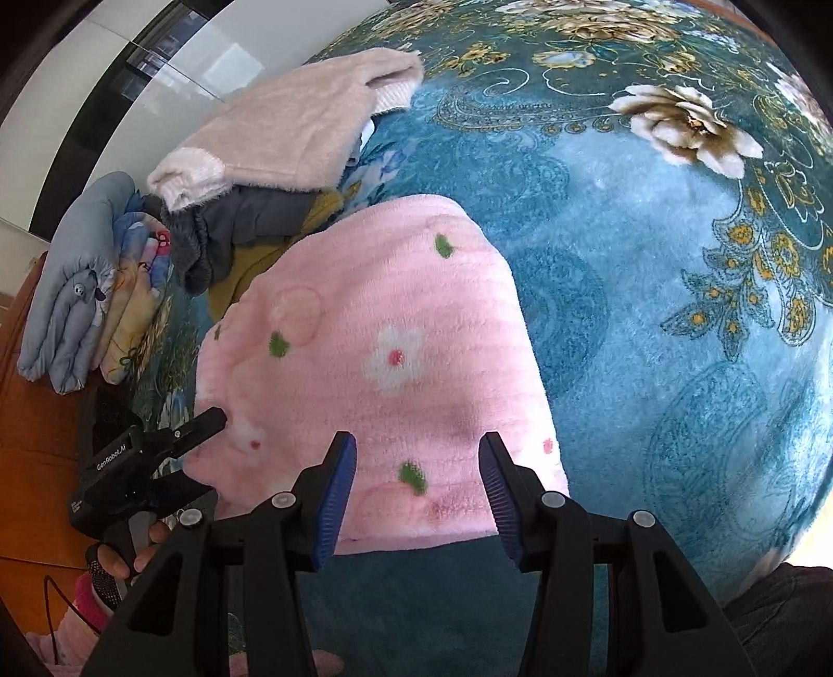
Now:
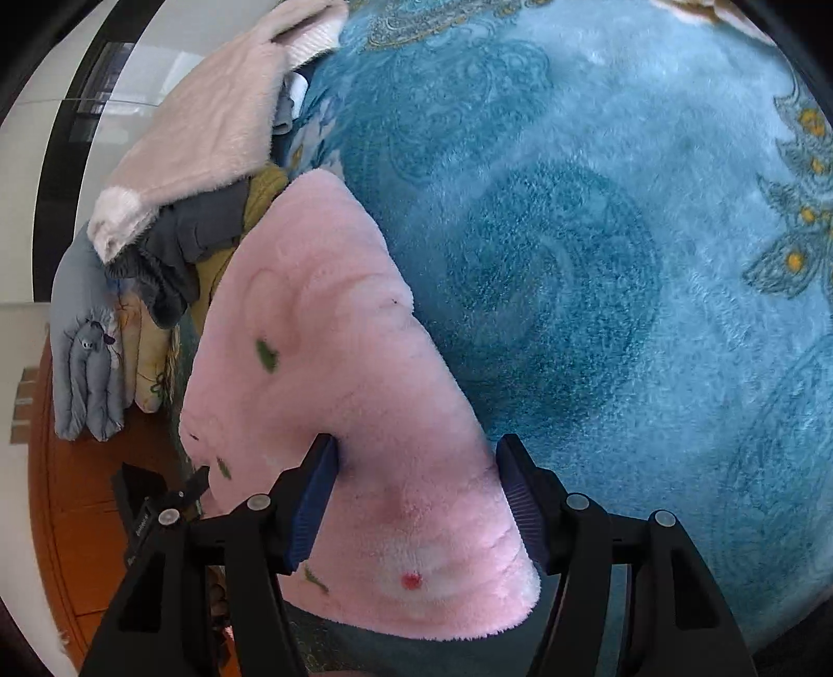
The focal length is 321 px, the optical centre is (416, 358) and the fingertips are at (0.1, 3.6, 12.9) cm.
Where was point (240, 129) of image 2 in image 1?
[329, 151]
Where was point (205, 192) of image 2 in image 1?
[281, 189]
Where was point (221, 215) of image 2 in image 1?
[283, 214]
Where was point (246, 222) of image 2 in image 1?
[303, 228]
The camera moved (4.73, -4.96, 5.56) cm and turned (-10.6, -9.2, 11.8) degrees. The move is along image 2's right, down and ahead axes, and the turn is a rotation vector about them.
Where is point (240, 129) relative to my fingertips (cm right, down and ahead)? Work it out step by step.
In image 1: (329, 151)
Lens distortion: too large to triangulate
Depth ≈ 17.6 cm
Right of the camera ≈ -13.9 cm
Down from the camera ≈ -18.1 cm
From the fingertips = (right, down, depth) − fingertips = (-13.9, -18.1, 17.6) − (0.1, 3.6, 12.9) = (-14.0, -21.7, 4.7) cm
Would the fingertips close on that exact spot? no
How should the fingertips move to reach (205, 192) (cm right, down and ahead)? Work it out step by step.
In image 1: (281, 189)
Lens distortion: too large to triangulate
Depth ≈ 20.1 cm
Right of the camera ≈ -17.9 cm
Down from the camera ≈ -14.1 cm
From the fingertips = (right, down, depth) − fingertips = (-17.9, -14.1, 20.1) − (0.1, 3.6, 12.9) = (-18.0, -17.7, 7.2) cm
Would the fingertips close on that exact spot? no
